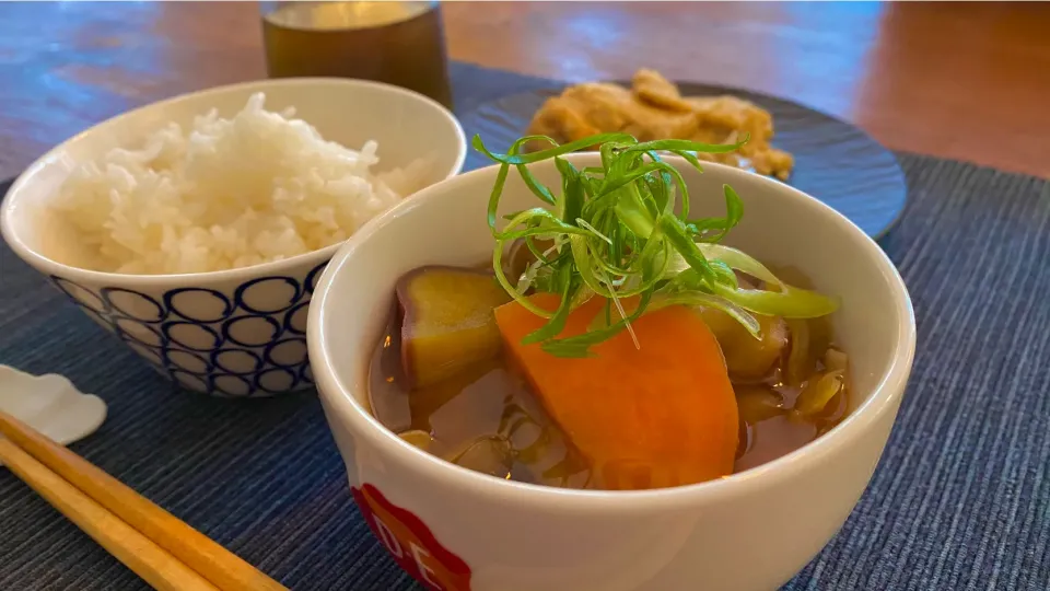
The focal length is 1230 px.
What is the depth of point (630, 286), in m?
0.241
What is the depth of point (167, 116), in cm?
38.8
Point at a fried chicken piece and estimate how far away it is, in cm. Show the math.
Position in the image: (664, 119)
Edges: (546, 102), (793, 159)
Apparent size = sqrt((793 - 546)**2 + (159 - 102)**2) = 253 px
Actual size ~ 9.0 cm
Distance from the camera = focal length * actual size / apparent size = 1230 * 9.0 / 253 = 43.8 cm
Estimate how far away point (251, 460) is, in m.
0.308
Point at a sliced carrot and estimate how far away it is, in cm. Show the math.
Position in the image: (636, 394)
Edges: (496, 317), (734, 451)
Apparent size = sqrt((734 - 496)**2 + (451 - 317)**2) = 273 px
Actual size ~ 5.1 cm
Distance from the camera = focal length * actual size / apparent size = 1230 * 5.1 / 273 = 23.0 cm
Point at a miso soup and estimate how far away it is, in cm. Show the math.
Position in the image: (544, 451)
Edges: (373, 405), (846, 392)
Apparent size = sqrt((846 - 373)**2 + (405 - 392)**2) = 473 px
Actual size ~ 9.6 cm
Distance from the camera = focal length * actual size / apparent size = 1230 * 9.6 / 473 = 25.0 cm
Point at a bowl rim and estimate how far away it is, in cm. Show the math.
Position in the image: (609, 499)
Edges: (316, 381), (907, 381)
Apparent size = 907 - 316 = 591 px
Actual size ~ 10.0 cm
Distance from the camera = focal length * actual size / apparent size = 1230 * 10.0 / 591 = 20.8 cm
